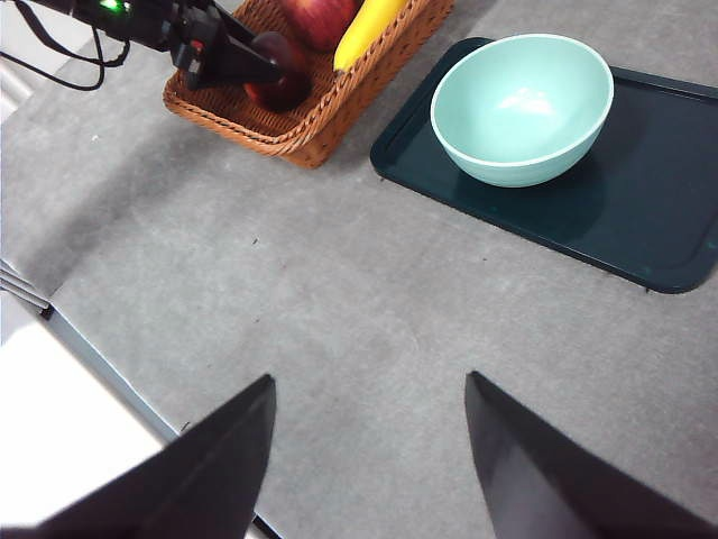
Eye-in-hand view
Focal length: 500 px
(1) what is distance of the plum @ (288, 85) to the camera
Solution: 47.4cm
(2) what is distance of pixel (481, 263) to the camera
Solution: 36.2cm
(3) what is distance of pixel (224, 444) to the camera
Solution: 9.0cm
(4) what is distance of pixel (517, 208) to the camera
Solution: 37.2cm
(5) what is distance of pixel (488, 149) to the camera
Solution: 40.0cm
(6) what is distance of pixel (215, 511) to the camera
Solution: 8.7cm
